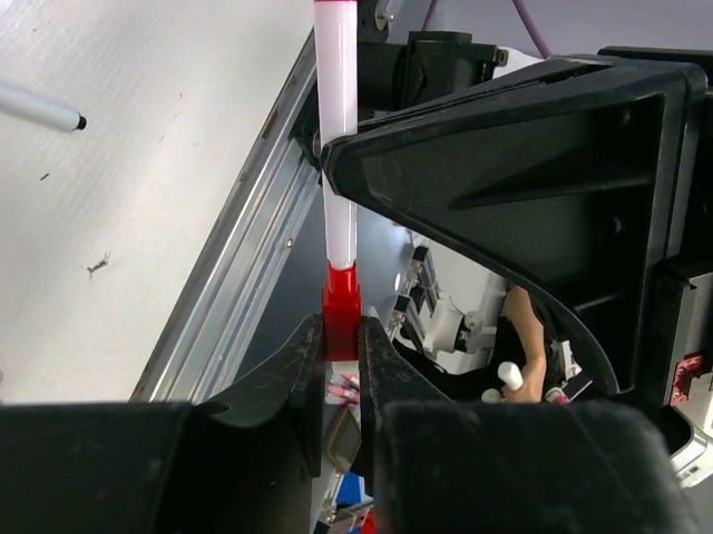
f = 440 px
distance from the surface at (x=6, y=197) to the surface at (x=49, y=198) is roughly 19mm
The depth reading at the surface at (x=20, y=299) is 210mm.
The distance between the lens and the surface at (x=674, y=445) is 163mm.
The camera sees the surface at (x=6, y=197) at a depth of 194mm.
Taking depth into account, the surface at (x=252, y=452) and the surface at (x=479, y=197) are 92mm apart.
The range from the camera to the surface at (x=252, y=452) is 48mm.
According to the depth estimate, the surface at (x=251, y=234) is 371mm from the camera.
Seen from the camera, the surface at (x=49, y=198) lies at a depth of 210mm.
